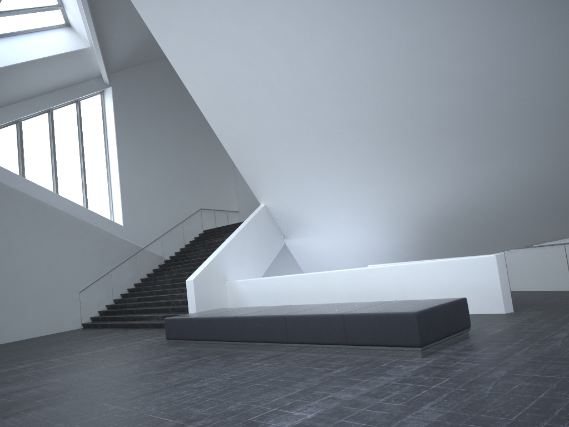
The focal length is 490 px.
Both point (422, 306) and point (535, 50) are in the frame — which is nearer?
point (422, 306)

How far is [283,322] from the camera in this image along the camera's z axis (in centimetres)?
771

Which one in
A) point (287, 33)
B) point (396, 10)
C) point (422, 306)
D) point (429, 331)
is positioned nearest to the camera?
point (429, 331)

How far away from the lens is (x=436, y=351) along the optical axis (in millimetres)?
6389

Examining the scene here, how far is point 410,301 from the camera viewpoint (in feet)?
24.9

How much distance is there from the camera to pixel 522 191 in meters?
11.0

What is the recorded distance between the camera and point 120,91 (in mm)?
20975

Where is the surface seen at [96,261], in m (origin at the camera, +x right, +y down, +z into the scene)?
(-7.06, 1.80, 18.49)

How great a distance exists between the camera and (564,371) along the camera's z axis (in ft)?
15.7

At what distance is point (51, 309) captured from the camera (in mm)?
16565

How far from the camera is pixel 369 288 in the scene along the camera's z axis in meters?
11.1

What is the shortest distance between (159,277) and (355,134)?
1067 centimetres

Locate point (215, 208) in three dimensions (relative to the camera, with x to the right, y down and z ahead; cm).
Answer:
(-358, -28, 2573)

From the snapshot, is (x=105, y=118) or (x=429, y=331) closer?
(x=429, y=331)

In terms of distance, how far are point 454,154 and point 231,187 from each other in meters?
17.6

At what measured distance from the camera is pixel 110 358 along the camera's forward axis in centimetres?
916

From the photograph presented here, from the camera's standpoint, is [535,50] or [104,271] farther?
[104,271]

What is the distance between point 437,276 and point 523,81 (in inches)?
156

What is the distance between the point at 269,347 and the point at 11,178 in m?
12.3

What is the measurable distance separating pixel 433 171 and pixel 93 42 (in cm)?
1216

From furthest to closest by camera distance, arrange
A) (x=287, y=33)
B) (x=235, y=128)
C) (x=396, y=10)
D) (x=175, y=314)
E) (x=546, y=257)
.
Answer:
1. (x=235, y=128)
2. (x=175, y=314)
3. (x=546, y=257)
4. (x=287, y=33)
5. (x=396, y=10)

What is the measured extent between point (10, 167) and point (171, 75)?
988 centimetres

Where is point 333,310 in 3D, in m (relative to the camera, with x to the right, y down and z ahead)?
(0.75, 1.48, 7.54)
